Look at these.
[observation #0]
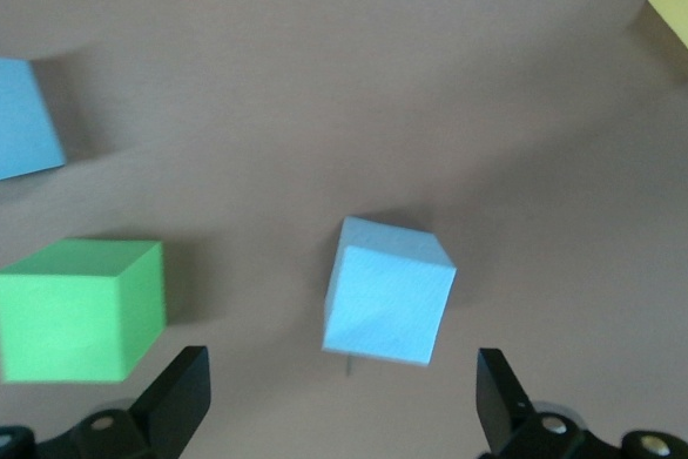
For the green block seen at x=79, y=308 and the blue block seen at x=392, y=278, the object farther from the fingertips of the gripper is the green block.
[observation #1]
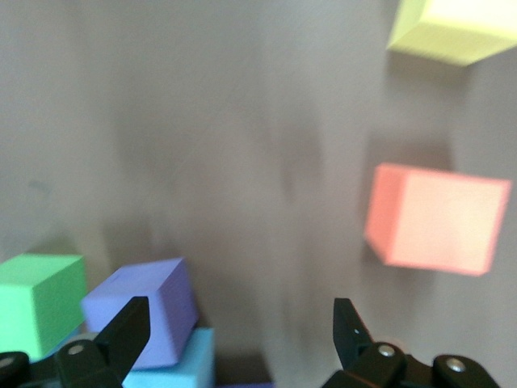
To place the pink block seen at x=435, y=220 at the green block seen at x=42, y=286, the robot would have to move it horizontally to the left in the image.
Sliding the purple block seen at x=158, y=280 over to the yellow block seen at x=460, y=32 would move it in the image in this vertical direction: up.
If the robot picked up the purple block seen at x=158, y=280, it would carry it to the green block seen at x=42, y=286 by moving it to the left in the frame.
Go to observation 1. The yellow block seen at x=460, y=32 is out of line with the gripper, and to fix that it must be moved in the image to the left.
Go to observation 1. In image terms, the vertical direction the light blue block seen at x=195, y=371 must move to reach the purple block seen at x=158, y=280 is up.
